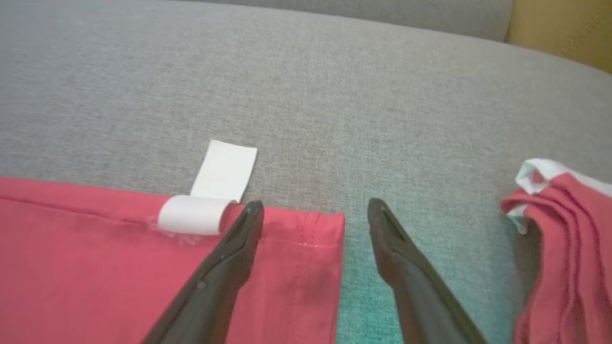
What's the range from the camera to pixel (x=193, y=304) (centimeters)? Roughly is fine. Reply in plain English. Pixel (x=193, y=304) has a depth from the camera of 6 cm.
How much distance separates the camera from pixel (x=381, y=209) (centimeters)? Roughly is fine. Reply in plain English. Measured from the camera, pixel (x=381, y=209) is 10 cm away.
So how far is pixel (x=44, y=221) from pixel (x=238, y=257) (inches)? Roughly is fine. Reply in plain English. Between pixel (x=44, y=221) and pixel (x=238, y=257), the distance is 4 in.
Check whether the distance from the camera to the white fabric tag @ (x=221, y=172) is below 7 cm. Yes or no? No
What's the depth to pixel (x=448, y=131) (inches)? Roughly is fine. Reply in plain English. Pixel (x=448, y=131) sits 6 in from the camera.
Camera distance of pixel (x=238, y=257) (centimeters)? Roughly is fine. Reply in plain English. Pixel (x=238, y=257) lies at roughly 8 cm from the camera.
